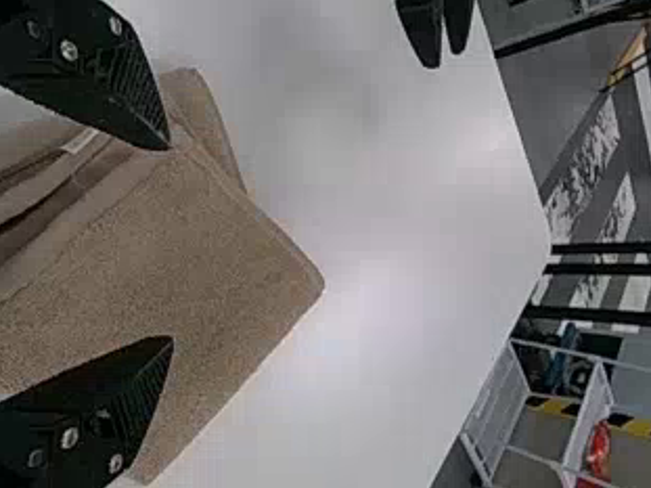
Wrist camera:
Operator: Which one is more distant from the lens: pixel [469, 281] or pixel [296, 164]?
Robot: Pixel [469, 281].
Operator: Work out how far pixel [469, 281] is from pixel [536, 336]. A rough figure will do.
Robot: Roughly 87 inches.
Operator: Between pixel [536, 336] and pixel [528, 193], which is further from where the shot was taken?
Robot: Pixel [536, 336].
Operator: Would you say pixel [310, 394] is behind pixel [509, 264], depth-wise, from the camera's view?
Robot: No.
